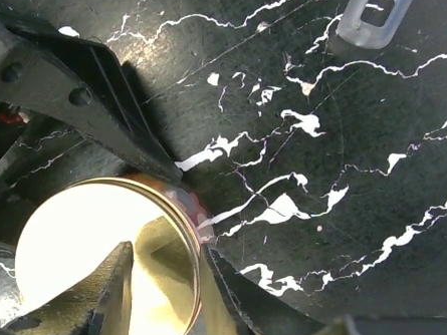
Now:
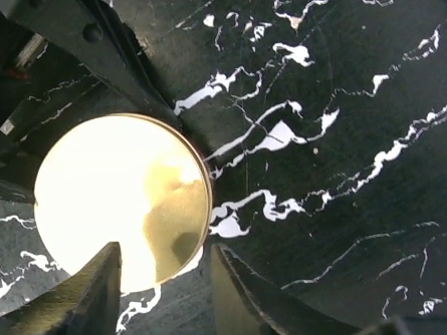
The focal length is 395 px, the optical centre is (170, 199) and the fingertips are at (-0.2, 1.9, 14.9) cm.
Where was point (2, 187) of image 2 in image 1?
out of view
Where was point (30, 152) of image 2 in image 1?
[23, 196]
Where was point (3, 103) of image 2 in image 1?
out of view
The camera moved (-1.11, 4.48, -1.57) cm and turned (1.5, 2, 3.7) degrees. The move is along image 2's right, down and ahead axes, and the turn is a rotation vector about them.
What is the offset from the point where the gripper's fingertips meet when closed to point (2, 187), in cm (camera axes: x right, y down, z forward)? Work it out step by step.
Same point in image 1: out of view, so can't triangulate
Depth by eye ≈ 20.5 cm
Right of the camera = (x - centre x) * depth / focal length = (2 - 170) * 20.5 / 395 = -8.7 cm
Down from the camera = (y - centre y) * depth / focal length = (187 - 199) * 20.5 / 395 = -0.6 cm
Offset = (right, down, depth) - fingertips = (-8.7, -0.6, 20.5) - (-0.2, 1.9, 14.9) = (-8.5, -2.5, 5.6) cm
Would closing now pinch that exact spot? no
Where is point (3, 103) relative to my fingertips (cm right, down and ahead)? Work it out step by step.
Same point in image 1: out of view, so can't triangulate
Depth by eye ≈ 22.4 cm
Right of the camera = (x - centre x) * depth / focal length = (3 - 170) * 22.4 / 395 = -9.5 cm
Down from the camera = (y - centre y) * depth / focal length = (103 - 199) * 22.4 / 395 = -5.4 cm
Offset = (right, down, depth) - fingertips = (-9.5, -5.4, 22.4) - (-0.2, 1.9, 14.9) = (-9.3, -7.3, 7.5) cm
Would closing now pinch that exact spot? no
